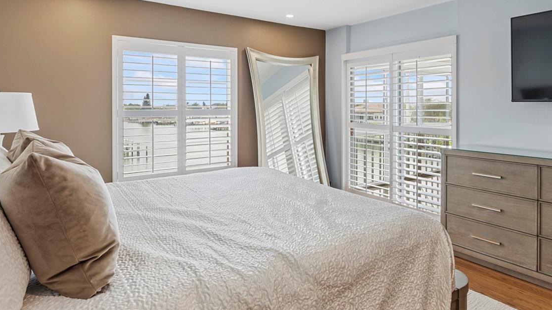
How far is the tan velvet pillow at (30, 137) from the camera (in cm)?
167.6
